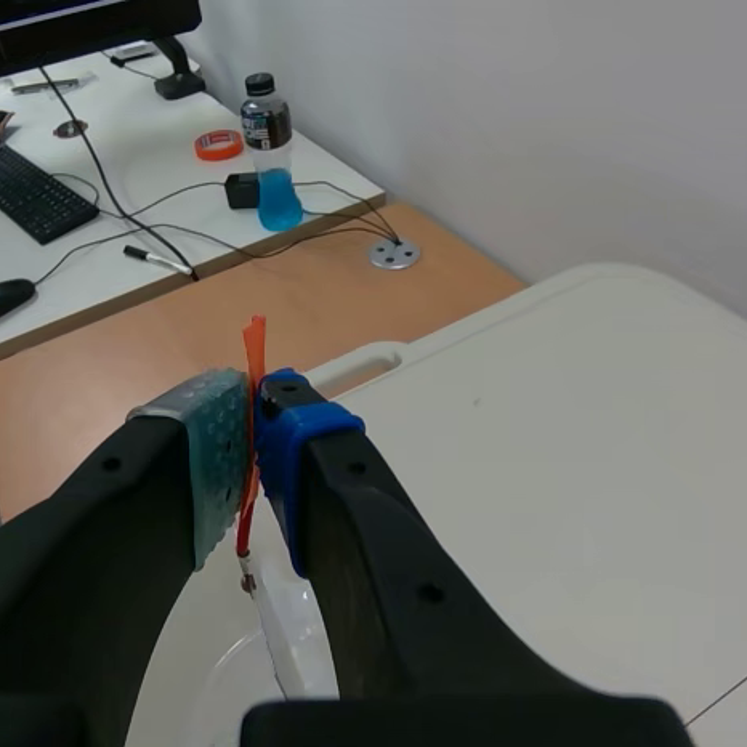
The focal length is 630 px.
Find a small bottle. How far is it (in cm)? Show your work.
Location: (263, 113)
Opposite edges: (260, 73), (280, 229)
Size in pixels = sqrt((280 - 260)^2 + (229 - 73)^2) = 157 px
True size: about 22.4 cm
Distance = focal length * true size / size in pixels = 630 * 22.4 / 157 = 89.9 cm
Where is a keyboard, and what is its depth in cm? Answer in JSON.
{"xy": [24, 191], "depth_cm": 111.5}
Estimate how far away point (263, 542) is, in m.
0.364
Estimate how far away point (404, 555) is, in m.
0.072
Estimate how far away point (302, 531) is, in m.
0.105
